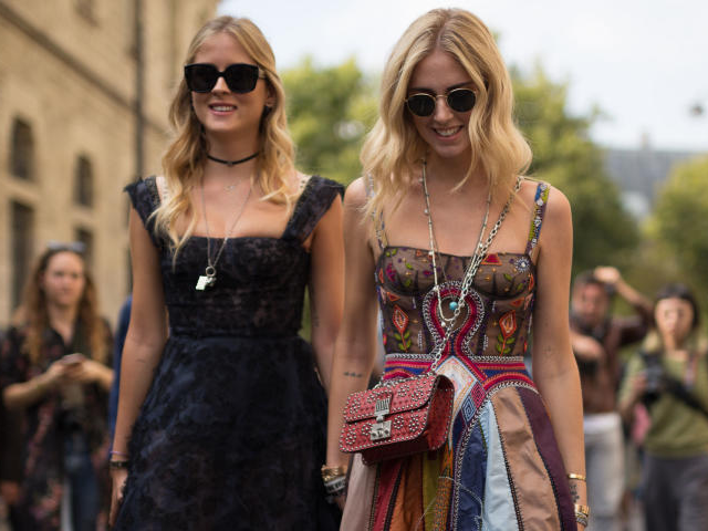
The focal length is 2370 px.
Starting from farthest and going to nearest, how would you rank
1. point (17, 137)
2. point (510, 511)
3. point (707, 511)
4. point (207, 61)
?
point (17, 137)
point (707, 511)
point (207, 61)
point (510, 511)

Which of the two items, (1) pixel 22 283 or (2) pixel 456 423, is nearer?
(2) pixel 456 423

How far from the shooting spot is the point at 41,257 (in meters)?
14.7

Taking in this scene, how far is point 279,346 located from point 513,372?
1.31 metres

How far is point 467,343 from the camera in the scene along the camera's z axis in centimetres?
697

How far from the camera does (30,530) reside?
1327cm

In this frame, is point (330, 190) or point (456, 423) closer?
point (456, 423)

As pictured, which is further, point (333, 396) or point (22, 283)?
point (22, 283)

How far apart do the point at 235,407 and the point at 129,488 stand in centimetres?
44

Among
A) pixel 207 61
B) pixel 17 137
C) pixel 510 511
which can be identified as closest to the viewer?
pixel 510 511

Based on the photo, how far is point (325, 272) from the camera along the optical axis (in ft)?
27.4

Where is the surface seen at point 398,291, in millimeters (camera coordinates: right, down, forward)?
(133, 77, 7050)

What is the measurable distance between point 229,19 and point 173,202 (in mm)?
727

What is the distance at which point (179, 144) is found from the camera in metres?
8.58

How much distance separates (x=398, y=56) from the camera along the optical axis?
7156 millimetres

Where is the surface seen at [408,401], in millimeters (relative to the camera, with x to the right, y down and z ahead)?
(152, 377, 6592)

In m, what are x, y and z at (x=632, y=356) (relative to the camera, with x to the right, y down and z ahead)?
(2.12, 0.69, 18.03)

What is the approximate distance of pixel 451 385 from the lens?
6.71 meters

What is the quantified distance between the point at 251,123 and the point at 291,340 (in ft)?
2.77

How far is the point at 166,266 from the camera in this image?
815 centimetres

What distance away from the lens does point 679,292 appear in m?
17.5

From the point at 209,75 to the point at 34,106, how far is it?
27.0 metres

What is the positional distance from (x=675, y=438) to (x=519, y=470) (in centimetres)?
1025
